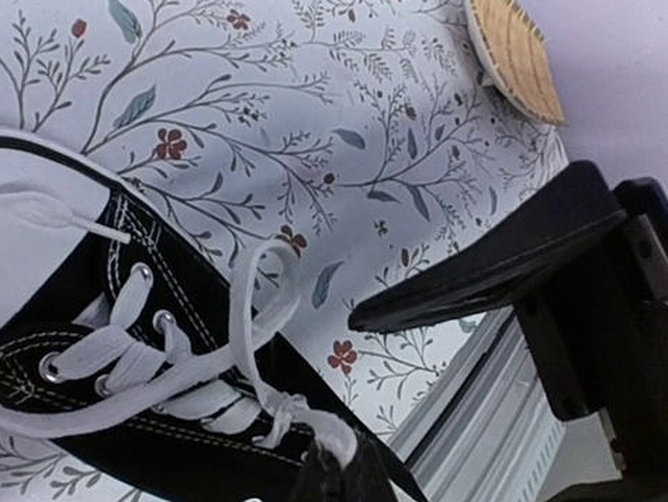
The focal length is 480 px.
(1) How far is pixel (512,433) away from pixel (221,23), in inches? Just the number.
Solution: 13.7
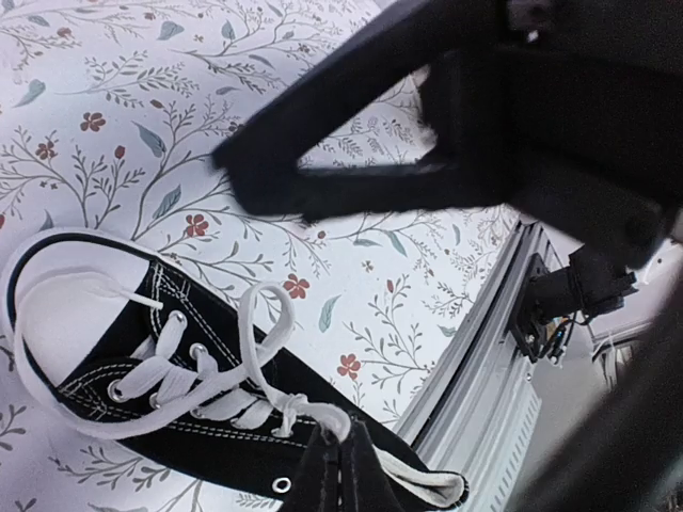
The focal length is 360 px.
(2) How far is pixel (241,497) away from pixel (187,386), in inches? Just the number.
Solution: 3.3
